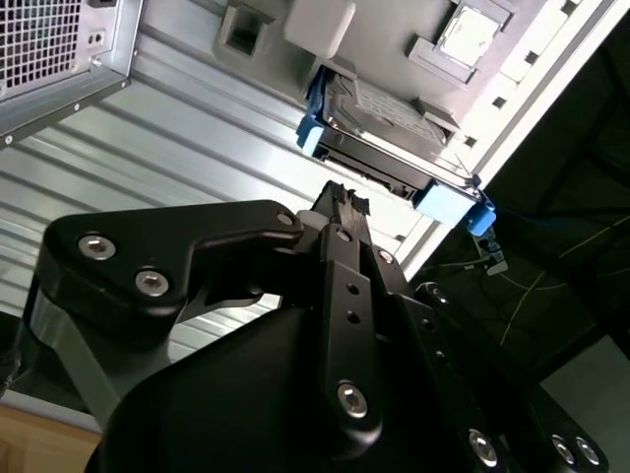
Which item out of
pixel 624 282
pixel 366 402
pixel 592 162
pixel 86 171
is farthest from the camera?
pixel 624 282

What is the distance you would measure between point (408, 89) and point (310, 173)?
4.61 inches

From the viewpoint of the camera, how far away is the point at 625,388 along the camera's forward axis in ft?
4.494

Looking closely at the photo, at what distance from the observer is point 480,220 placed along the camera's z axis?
0.694ft

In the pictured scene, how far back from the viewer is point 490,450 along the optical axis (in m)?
0.066

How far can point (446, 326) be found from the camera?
0.108 metres

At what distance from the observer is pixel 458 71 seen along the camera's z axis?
12.07 inches

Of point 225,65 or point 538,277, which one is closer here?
point 225,65

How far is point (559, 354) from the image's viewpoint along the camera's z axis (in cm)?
160.3

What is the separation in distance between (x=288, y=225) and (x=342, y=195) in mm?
53

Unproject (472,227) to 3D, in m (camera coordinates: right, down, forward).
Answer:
(0.088, -0.004, 0.216)

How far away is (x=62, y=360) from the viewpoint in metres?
0.074

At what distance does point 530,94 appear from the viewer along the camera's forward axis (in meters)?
0.330

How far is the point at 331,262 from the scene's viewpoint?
10.0 centimetres

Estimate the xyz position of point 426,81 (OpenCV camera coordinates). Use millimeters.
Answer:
(93, -126, 320)

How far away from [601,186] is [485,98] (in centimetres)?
117.0

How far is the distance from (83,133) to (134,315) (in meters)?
0.373

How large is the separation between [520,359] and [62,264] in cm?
189.2

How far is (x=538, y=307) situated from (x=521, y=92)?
1.397 m

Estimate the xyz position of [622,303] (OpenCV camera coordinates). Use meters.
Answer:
(1.166, 0.258, 1.453)

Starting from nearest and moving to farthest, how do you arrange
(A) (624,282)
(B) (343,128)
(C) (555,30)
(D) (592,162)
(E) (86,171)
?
(B) (343,128) < (C) (555,30) < (E) (86,171) < (D) (592,162) < (A) (624,282)

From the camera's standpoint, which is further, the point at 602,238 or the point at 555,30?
the point at 602,238

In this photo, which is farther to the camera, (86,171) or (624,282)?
(624,282)
